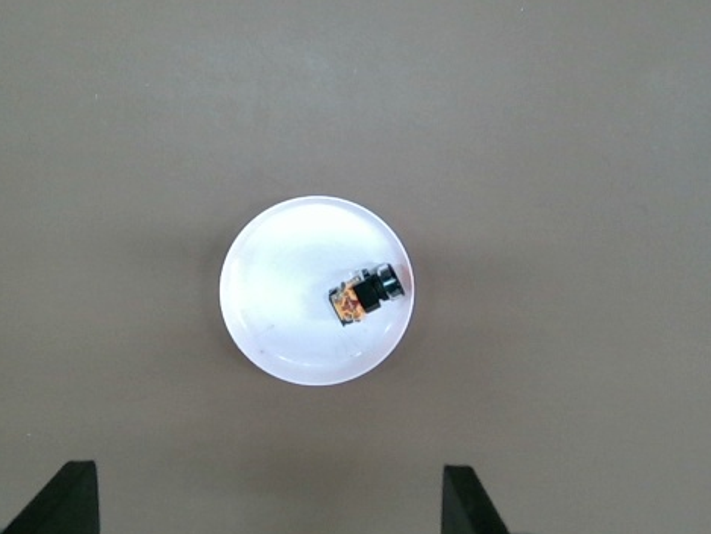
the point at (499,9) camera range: 0.546 m.
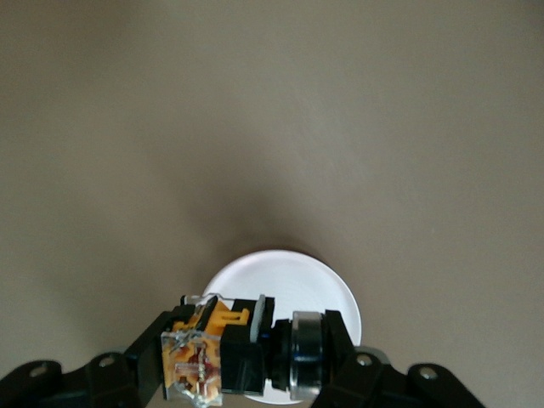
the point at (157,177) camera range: 0.372 m.
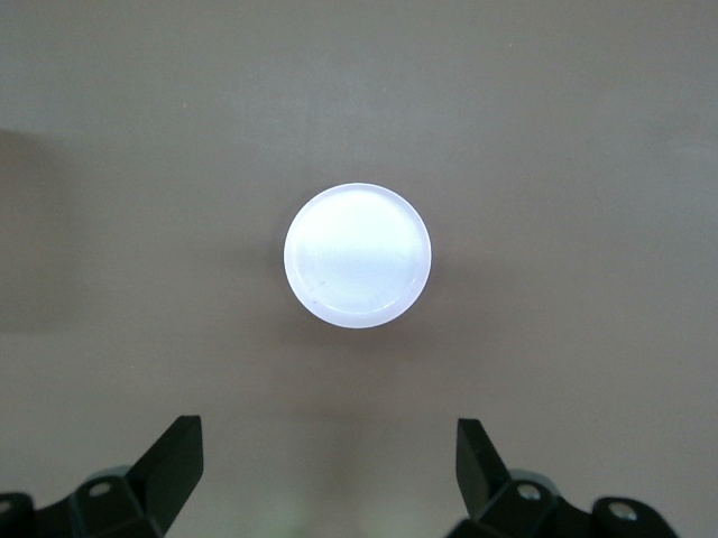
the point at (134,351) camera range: 0.579 m.
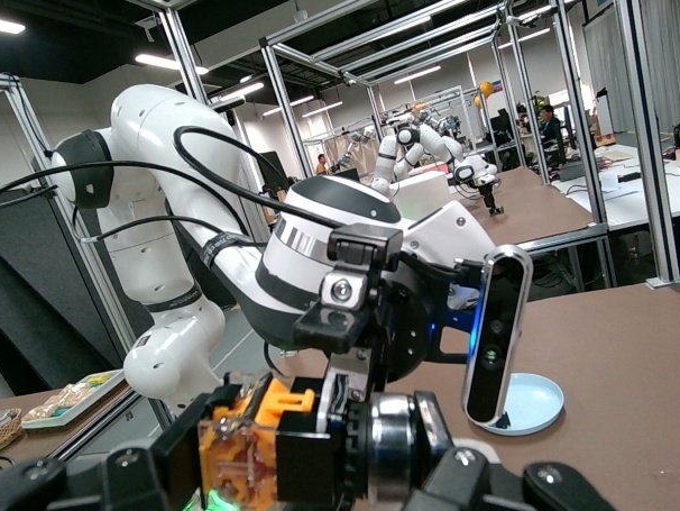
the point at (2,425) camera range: 1.495 m.
